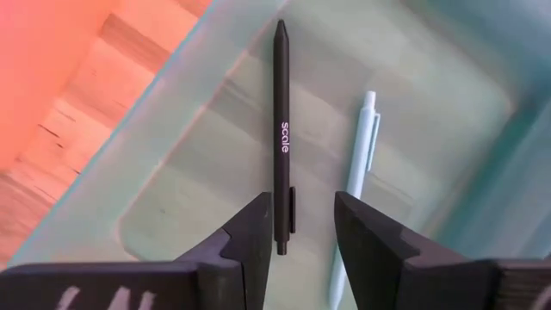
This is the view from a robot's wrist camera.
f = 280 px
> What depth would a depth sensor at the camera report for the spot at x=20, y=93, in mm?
Approximately 168 mm.
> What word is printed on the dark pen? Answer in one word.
scale
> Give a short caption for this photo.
Gripper over two pens in a bin
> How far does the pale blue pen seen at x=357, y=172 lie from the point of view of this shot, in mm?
I'd estimate 181 mm.
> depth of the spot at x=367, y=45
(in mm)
184 mm, roughly.
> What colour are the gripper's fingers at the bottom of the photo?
The gripper's fingers are black.
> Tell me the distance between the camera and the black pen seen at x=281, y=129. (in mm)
It's roughly 174 mm from the lens.
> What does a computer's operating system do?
It manages the computer's hardware and lets other programs run on it.
